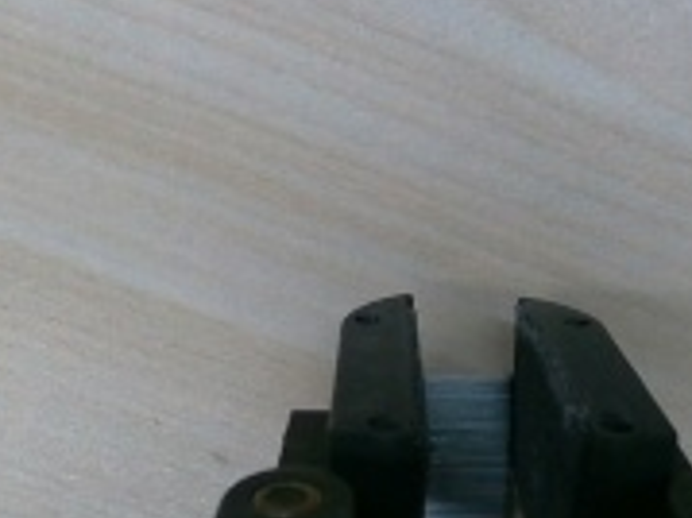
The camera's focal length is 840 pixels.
Can you tell me whether the surface at (x=384, y=56) or the surface at (x=450, y=392) is closer to the camera?
=> Closer: the surface at (x=450, y=392)
How far is the surface at (x=5, y=106) from where the picture was taken, in m?
=> About 0.120 meters from the camera.
how far away is the surface at (x=574, y=257) from the camera in this shot
I need it in m.
=> That's 0.110 meters.
Estimate how far from the lens the surface at (x=164, y=353) is. I need it in m.
=> It's 0.116 meters away.
Along the viewing direction, how far away is the surface at (x=36, y=40), in m?
=> It's 0.120 meters away.
What's the range from the camera to the surface at (x=442, y=245), in m?
=> The camera is 0.112 meters from the surface at (x=442, y=245).
